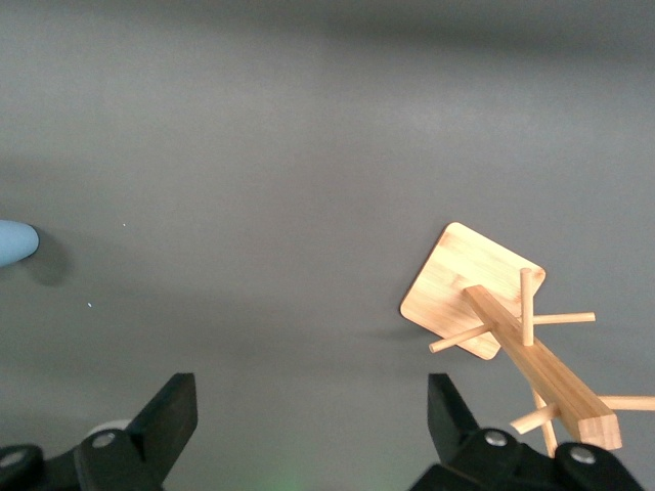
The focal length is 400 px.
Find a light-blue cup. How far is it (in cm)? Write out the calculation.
Location: (18, 239)
Opposite edges: (19, 222), (19, 260)
Size in the image = 260 - 222 = 38 px
Actual size ~ 5.9 cm
Depth = focal length * actual size / size in the image = 400 * 5.9 / 38 = 62.1 cm
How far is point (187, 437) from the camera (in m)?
0.142
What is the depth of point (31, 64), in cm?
60.1
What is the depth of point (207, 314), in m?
0.629
